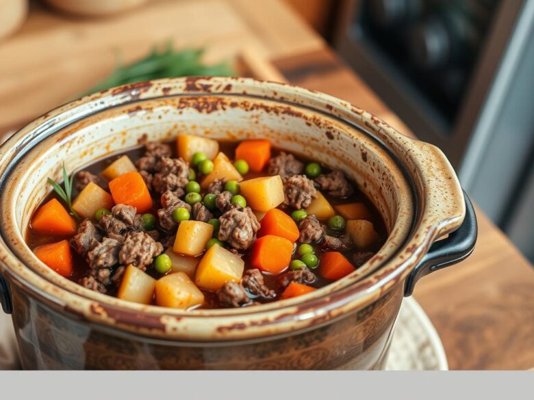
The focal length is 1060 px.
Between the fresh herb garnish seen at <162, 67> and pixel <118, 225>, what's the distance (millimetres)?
In the real scene, the fresh herb garnish seen at <162, 67> and pixel <118, 225> are separated by 384 mm, point to point.
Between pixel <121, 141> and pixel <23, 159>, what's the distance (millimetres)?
In the real scene, pixel <121, 141> and pixel <23, 159> are separated by 80 mm, point to point.
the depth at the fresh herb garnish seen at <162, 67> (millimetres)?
The distance from the camera to the fresh herb garnish seen at <162, 67> is 1016 mm.
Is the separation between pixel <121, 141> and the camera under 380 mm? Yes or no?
no
